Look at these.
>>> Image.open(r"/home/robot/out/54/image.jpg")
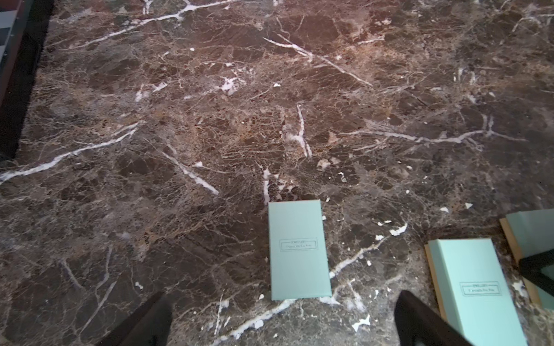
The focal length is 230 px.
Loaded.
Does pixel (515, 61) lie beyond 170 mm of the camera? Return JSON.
{"estimate": true}
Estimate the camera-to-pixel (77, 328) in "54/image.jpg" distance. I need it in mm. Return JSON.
{"estimate_mm": 210}
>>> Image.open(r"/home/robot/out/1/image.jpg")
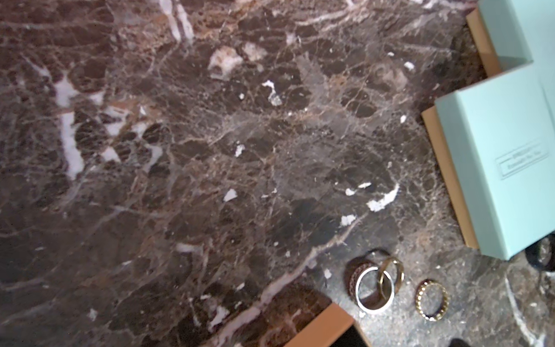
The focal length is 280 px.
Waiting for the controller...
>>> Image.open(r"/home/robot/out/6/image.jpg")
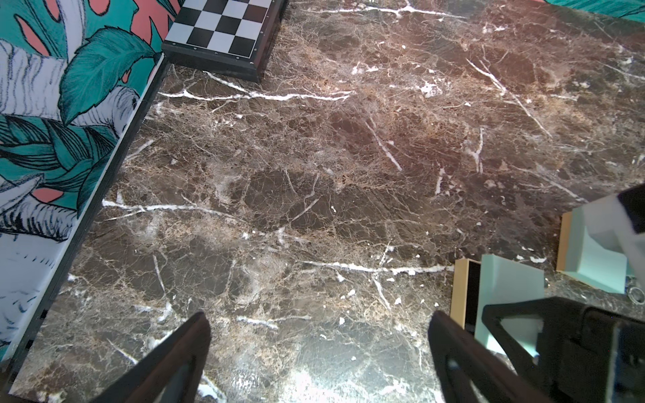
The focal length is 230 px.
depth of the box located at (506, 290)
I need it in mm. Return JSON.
{"estimate_mm": 212}
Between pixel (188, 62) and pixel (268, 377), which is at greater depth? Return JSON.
{"estimate": "pixel (188, 62)"}
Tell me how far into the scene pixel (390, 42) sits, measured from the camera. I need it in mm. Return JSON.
{"estimate_mm": 382}
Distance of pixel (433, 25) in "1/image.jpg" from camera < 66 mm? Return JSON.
{"estimate": false}
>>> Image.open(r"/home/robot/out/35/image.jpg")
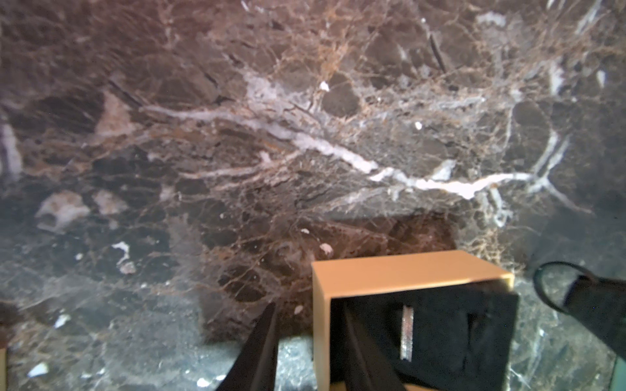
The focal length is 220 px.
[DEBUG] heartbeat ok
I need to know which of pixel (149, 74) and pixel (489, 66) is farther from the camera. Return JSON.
{"estimate": "pixel (489, 66)"}
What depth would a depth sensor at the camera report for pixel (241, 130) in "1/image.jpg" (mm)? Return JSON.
{"estimate_mm": 140}
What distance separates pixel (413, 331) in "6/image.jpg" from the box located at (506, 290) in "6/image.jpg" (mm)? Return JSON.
{"estimate_mm": 102}
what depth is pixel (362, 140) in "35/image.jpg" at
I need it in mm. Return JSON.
{"estimate_mm": 97}
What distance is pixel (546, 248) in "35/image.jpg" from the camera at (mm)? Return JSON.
{"estimate_mm": 123}
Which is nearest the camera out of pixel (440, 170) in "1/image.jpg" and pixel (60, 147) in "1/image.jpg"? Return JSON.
{"estimate": "pixel (60, 147) in \"1/image.jpg\""}
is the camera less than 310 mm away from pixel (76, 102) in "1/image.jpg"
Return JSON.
{"estimate": true}
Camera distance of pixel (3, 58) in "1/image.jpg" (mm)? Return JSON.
{"estimate_mm": 128}
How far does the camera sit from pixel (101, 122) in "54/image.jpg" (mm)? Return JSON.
{"estimate_mm": 291}
